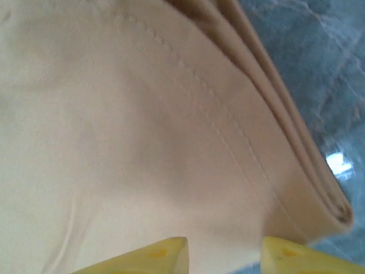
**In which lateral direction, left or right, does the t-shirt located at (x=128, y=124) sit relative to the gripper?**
left

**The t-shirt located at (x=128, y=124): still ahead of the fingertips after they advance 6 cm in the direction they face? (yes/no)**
no

